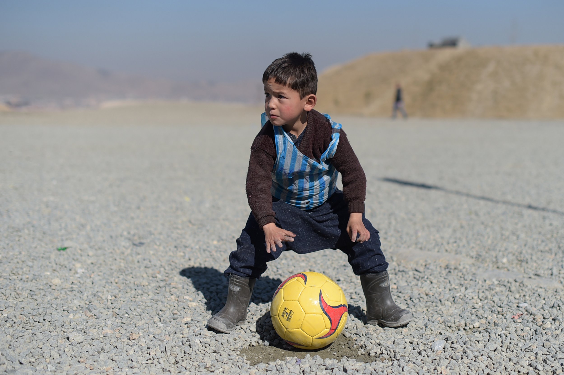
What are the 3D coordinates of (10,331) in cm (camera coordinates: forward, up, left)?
(286, -90, 170)

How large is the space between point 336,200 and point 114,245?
259 centimetres

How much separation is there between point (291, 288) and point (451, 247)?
2.56 metres

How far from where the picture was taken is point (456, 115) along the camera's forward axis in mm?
36031

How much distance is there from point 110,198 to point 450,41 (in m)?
61.9

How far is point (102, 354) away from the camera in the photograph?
2703 mm

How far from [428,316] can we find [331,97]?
46490 millimetres

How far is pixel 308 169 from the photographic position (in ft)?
9.39

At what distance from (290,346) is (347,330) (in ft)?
1.41

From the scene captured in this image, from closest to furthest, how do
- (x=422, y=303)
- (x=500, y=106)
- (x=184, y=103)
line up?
(x=422, y=303)
(x=500, y=106)
(x=184, y=103)

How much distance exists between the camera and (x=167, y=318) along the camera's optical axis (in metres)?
3.19

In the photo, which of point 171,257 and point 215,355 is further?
point 171,257

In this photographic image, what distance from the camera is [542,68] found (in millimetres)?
39875

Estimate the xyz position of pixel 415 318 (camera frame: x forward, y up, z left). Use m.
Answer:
(3.26, -0.93, -0.95)

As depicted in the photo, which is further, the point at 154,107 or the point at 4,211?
the point at 154,107

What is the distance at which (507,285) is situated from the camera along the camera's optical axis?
12.3ft

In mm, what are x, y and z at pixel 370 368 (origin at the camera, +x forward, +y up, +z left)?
(2633, -1037, -510)

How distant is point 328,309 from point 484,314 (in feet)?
4.17

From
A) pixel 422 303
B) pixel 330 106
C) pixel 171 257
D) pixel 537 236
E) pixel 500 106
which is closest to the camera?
pixel 422 303

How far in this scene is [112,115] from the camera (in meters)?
33.0

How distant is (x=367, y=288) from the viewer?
3.13 m

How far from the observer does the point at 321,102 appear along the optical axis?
47938 mm
